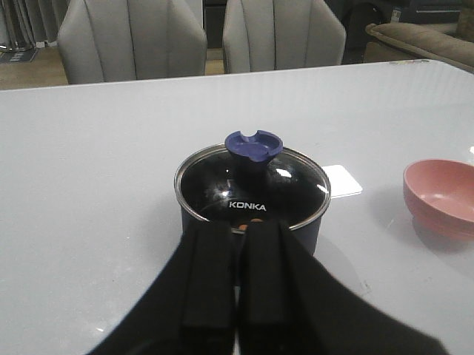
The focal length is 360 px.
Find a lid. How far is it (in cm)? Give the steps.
Position in the image: (216, 184)
Edges: (174, 184), (327, 178)
Size in the image = √((327 - 174)² + (184 - 178)²) = 153 px
Actual size ≈ 17.0 cm
Depth = focal length · actual size / size in the image = 360 · 17.0 / 153 = 40.0 cm
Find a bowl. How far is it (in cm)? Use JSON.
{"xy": [438, 186], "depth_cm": 49.9}
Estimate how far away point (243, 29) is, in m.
1.31
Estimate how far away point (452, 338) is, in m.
0.35
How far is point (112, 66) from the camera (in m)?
1.28
